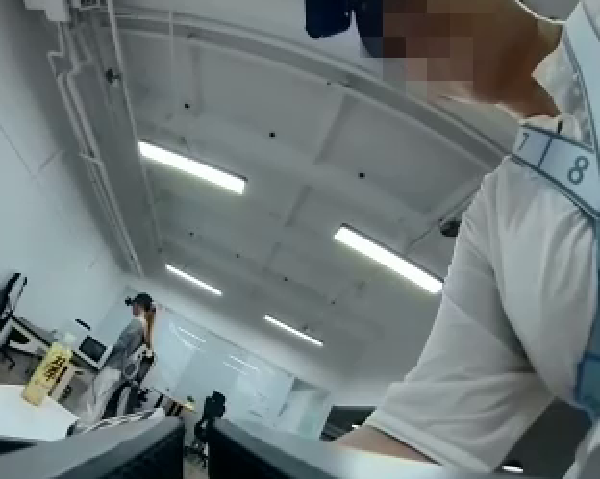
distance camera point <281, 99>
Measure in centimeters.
270.0

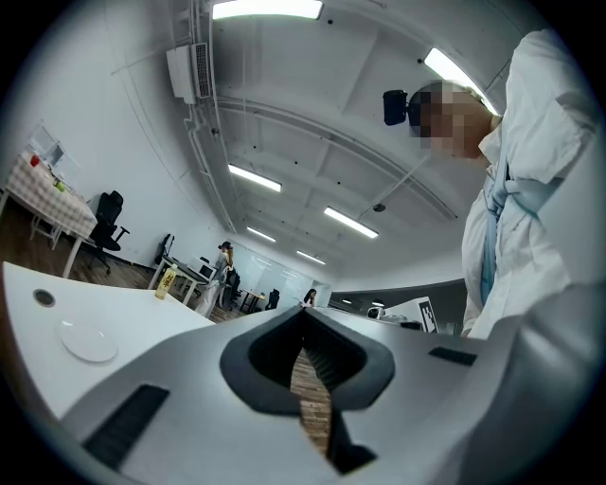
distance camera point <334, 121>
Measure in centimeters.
165.0

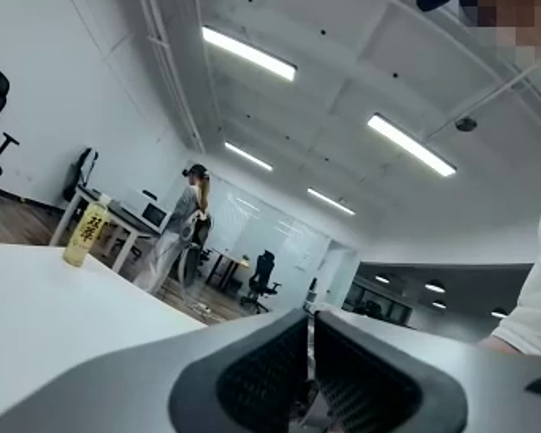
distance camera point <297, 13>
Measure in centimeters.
222.6

